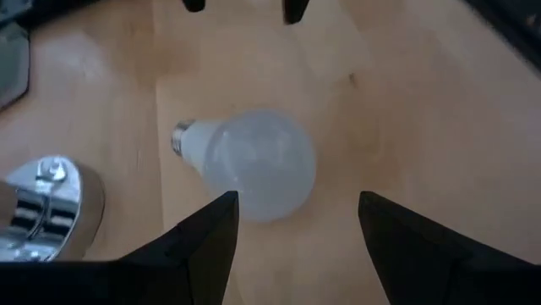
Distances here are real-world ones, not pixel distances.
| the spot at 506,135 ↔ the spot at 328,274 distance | 13.8 centimetres |
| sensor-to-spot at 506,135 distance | 16.6 centimetres |
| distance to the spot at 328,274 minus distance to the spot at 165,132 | -7.8 centimetres |
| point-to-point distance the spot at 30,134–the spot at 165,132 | 15.7 centimetres |
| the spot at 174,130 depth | 22.7 centimetres |
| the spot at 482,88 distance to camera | 18.4 centimetres |
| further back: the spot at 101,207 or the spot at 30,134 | the spot at 30,134 |
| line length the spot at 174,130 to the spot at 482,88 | 22.9 centimetres |
